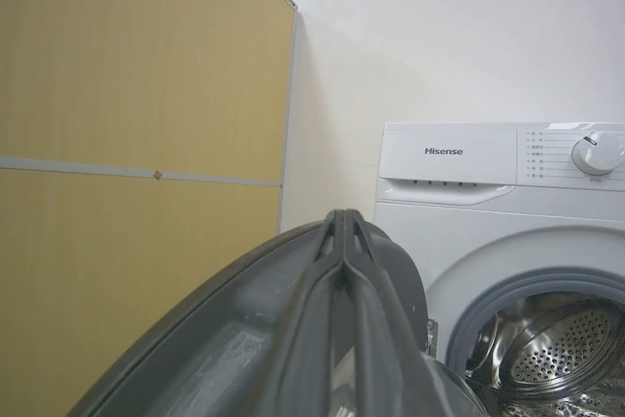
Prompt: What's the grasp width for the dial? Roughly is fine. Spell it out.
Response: six centimetres

